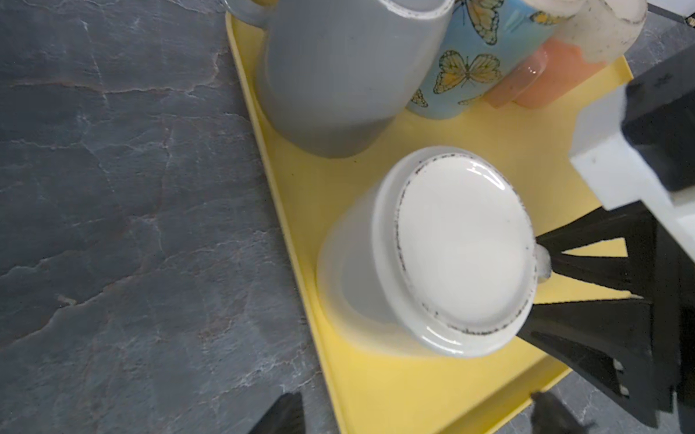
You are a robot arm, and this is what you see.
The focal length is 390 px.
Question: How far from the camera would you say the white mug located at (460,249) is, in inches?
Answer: In this image, the depth of the white mug located at (460,249) is roughly 5.5 inches.

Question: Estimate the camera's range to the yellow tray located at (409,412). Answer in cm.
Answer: The distance between the lens and the yellow tray located at (409,412) is 21.1 centimetres.

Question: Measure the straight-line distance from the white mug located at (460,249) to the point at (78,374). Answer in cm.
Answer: The 3D distance between the white mug located at (460,249) and the point at (78,374) comes to 15.6 centimetres.

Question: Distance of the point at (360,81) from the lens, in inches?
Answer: The point at (360,81) appears at a camera distance of 6.8 inches.

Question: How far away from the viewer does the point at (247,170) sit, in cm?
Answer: Measured from the camera, the point at (247,170) is 21.8 centimetres away.

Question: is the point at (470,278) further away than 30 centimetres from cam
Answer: No.

